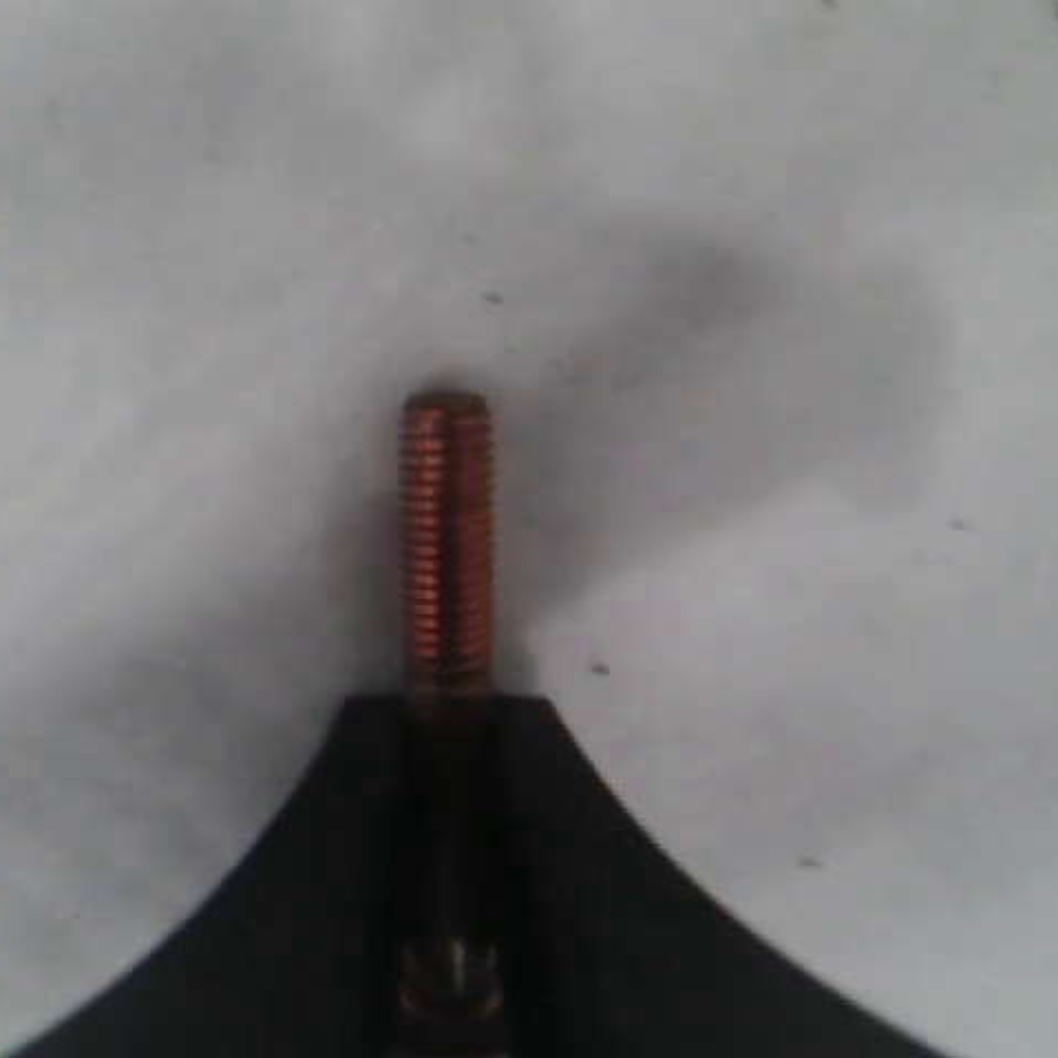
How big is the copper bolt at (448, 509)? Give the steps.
Physical size ≈ 3.1 cm
Edge pixels: (448, 392), (448, 694)
Size in the image = 694 − 392 = 302 px
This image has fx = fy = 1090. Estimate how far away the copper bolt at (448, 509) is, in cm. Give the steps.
Distance = focal length × physical size ÷ size in the image = 1090 × 3.1 ÷ 302 = 11.2 cm
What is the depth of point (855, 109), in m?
0.117
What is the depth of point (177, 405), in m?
0.112
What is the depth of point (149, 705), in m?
0.122
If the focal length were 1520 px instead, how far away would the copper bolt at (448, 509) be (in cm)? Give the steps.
Distance = focal length × physical size ÷ size in the image = 1520 × 3.1 ÷ 302 = 15.6 cm
